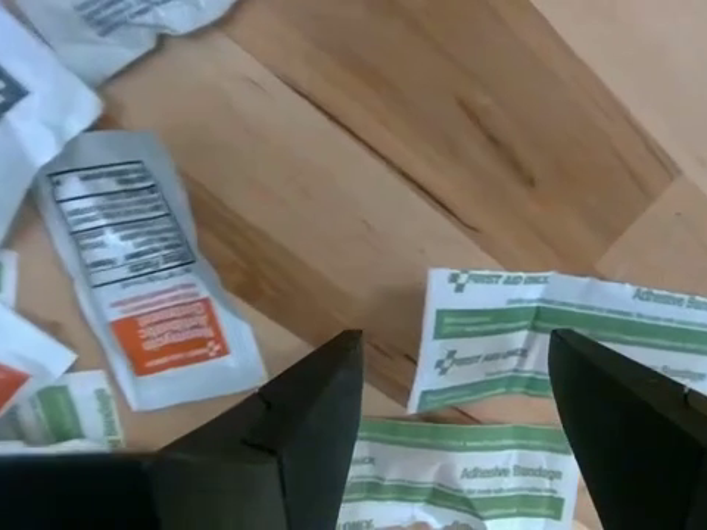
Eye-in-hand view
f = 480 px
Question: How far does the green-and-white strip @ <601, 320> sit to either side of the jaws?
Answer: right: 3.7 centimeters

Question: How far ahead of your fingertips is the green-and-white strip @ <601, 320>, counting only the way the gripper faces?
Answer: about 1.3 centimeters

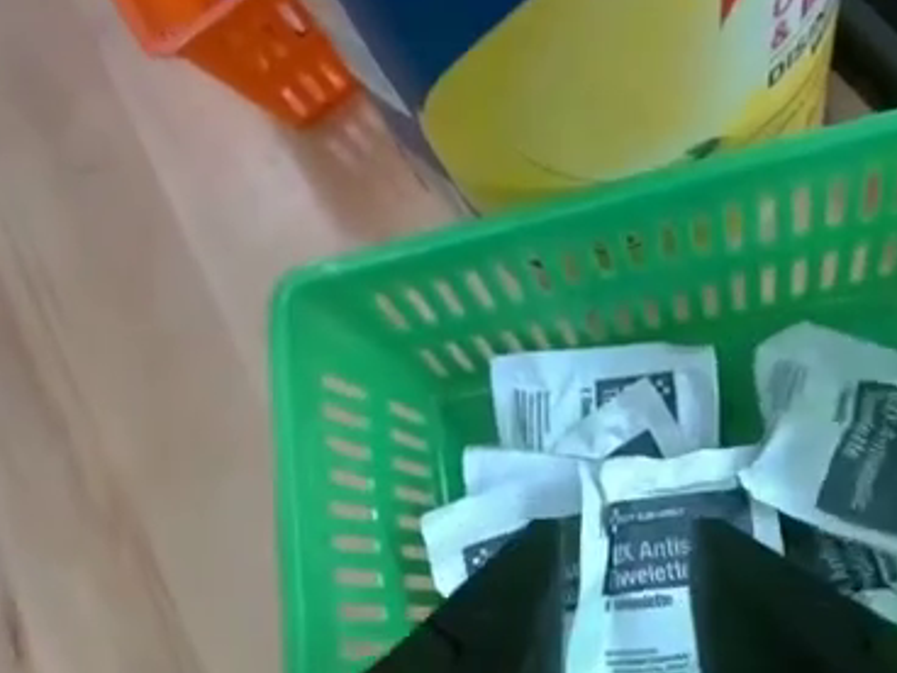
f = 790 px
Question: How far does the white printed packet @ <637, 603> sit to either side of the jaws?
Answer: right: 0.5 centimeters

Question: How far ahead of your fingertips is the white printed packet @ <637, 603>, counting only the way the gripper faces?
Answer: about 4.4 centimeters

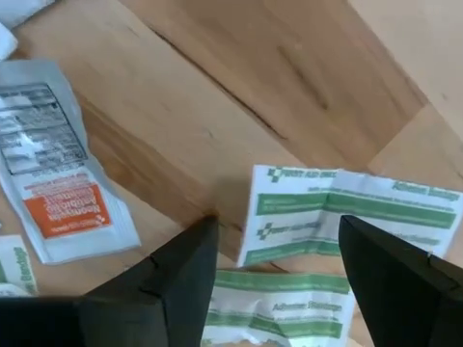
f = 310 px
Question: How far does the green-and-white strip @ <383, 208> sit to either side of the jaws?
Answer: right: 3.9 centimeters

Question: How far ahead of your fingertips is the green-and-white strip @ <383, 208>, counting only the way the gripper faces?
Answer: about 0.9 centimeters

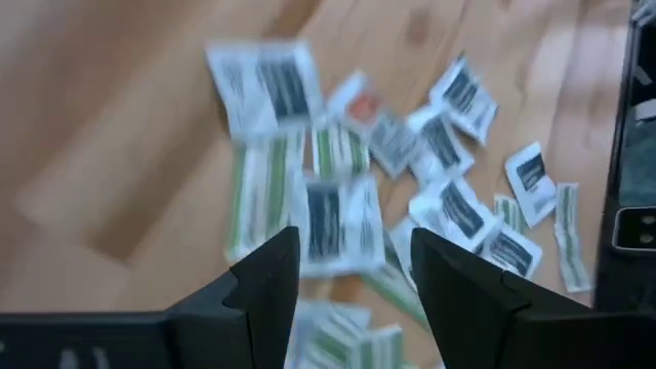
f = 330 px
Question: How far does the packets @ <328, 205> sit to either side of the jaws?
Answer: left: 1.1 centimeters

Question: How far ahead of your fingertips is the packets @ <328, 205>, counting only the way the gripper faces?
Answer: about 6.4 centimeters

